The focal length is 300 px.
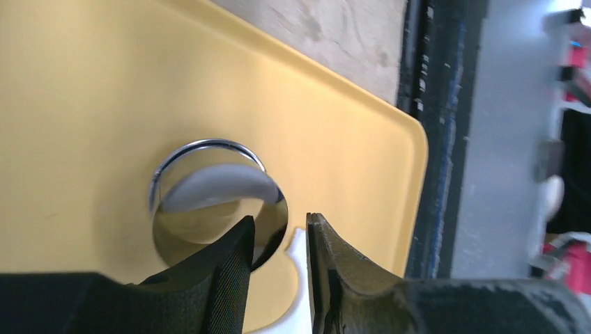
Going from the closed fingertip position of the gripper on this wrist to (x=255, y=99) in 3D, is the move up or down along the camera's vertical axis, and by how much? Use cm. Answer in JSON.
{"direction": "up", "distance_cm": 6.6}

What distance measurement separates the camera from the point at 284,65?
0.613ft

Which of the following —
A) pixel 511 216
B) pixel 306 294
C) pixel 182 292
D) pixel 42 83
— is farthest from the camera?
pixel 511 216

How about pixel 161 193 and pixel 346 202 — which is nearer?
pixel 161 193

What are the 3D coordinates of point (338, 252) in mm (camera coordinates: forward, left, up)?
(99, -13, -27)

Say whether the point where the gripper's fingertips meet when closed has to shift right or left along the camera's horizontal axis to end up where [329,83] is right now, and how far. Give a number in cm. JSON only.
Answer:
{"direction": "right", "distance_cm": 2.8}

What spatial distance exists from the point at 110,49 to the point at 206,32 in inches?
1.83

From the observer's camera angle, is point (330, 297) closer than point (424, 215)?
Yes

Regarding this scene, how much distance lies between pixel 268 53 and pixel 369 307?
16.3cm

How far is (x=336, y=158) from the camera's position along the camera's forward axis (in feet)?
0.741

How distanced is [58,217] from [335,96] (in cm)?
17.4

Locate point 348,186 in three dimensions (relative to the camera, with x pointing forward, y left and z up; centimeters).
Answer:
(23.8, -3.8, -1.3)

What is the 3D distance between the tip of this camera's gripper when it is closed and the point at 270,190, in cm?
1.6

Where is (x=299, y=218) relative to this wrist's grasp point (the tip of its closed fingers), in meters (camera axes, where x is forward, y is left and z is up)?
(0.061, -0.007, -0.010)

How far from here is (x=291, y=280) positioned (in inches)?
8.27

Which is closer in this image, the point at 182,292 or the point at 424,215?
the point at 182,292

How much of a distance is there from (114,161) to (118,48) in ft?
0.164

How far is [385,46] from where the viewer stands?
9.93 inches

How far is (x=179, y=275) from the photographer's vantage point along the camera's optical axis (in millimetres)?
75

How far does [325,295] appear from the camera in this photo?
3.37 inches

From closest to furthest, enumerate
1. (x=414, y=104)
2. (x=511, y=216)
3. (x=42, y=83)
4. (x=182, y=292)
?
(x=182, y=292), (x=42, y=83), (x=414, y=104), (x=511, y=216)

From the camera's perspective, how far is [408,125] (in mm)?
275

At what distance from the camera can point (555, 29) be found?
54.4cm

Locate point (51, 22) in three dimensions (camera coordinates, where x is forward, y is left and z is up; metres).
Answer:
(0.116, 0.097, 0.058)

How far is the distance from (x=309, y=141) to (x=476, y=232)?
33.4 centimetres

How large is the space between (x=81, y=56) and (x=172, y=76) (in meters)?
0.037

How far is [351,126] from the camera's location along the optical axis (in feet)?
0.763
